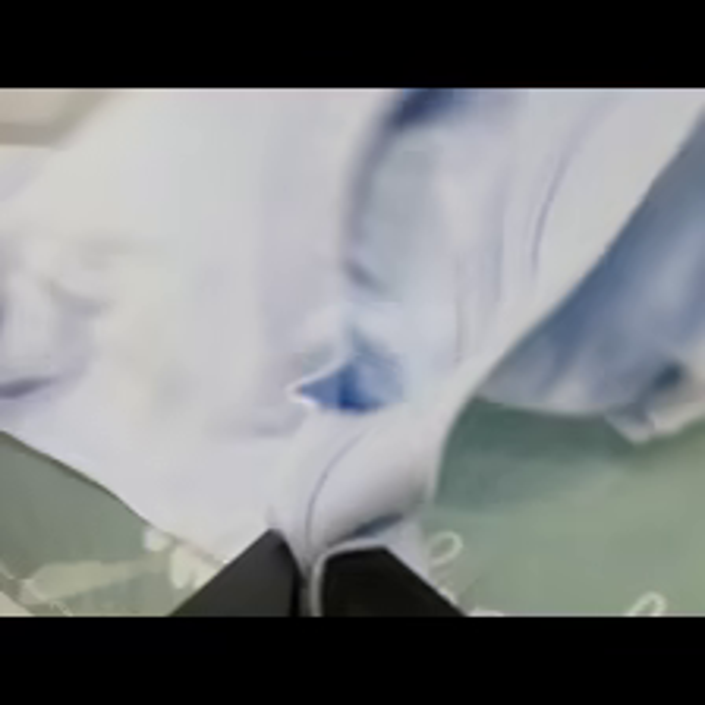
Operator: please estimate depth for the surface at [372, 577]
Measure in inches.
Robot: 5.8 inches.
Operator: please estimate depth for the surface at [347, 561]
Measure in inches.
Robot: 6.2 inches.
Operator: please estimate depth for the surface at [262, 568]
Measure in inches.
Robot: 5.9 inches.
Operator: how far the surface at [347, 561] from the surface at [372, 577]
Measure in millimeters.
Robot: 10 millimeters.
